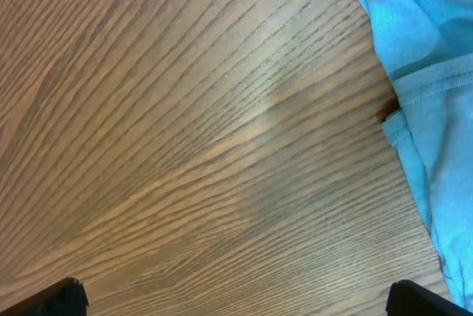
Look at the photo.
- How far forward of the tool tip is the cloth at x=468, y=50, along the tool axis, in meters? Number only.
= 0.112
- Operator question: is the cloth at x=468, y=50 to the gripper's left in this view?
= No.
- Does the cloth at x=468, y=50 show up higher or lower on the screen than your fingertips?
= Higher.
